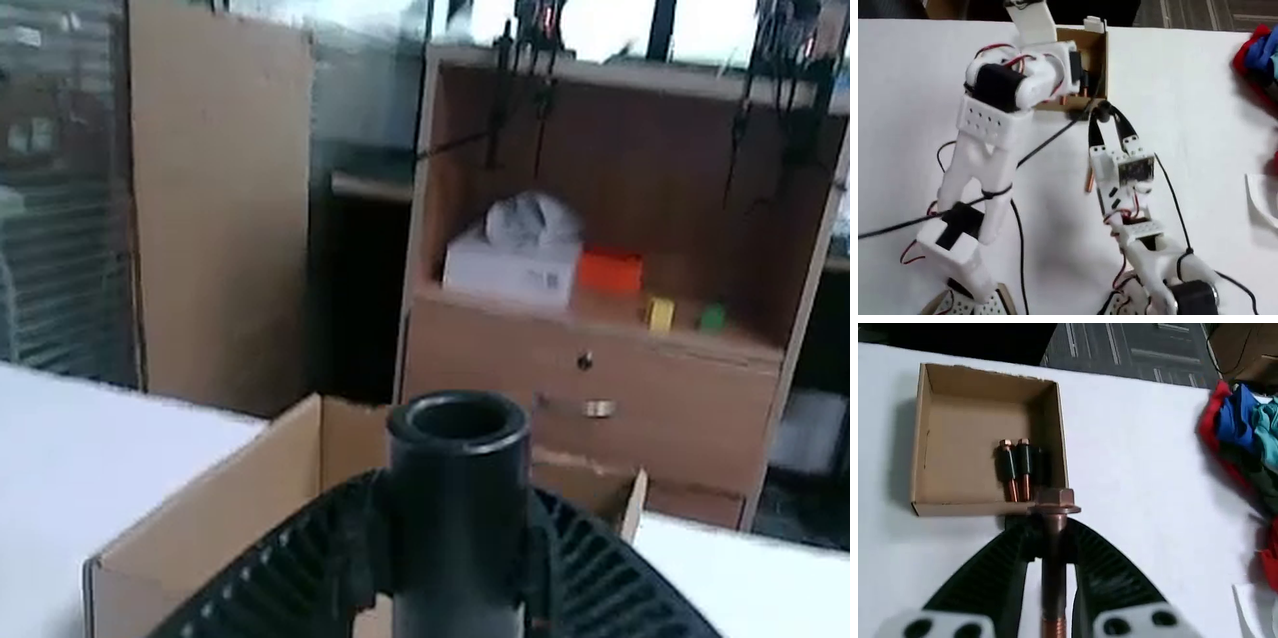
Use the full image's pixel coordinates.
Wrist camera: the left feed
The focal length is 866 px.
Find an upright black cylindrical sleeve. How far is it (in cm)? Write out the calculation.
Position in the image: (458, 449)
Edges: (391, 534), (527, 534)
Apparent size = 527 - 391 = 136 px
Actual size ≈ 2.0 cm
Depth = focal length × actual size / apparent size = 866 × 2.0 / 136 = 12.7 cm
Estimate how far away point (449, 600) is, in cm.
13.1
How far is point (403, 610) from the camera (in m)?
0.14
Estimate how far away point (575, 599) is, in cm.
10.7
